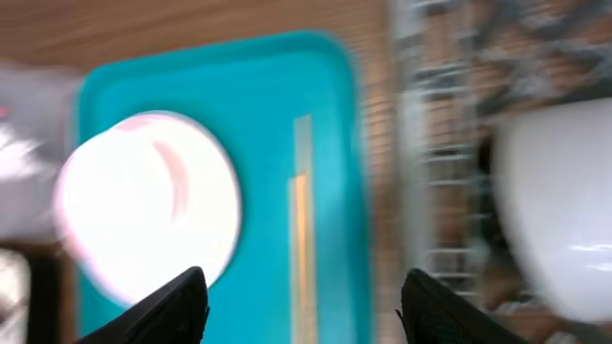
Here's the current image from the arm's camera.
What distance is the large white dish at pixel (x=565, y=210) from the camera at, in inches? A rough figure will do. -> Around 5 in
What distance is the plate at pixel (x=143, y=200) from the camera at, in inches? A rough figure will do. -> Around 11 in
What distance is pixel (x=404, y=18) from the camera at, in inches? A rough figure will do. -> Around 10 in
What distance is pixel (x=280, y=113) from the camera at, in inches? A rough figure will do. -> Around 11 in
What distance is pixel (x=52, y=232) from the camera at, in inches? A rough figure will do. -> Around 14 in
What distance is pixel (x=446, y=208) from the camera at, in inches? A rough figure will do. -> Around 10 in
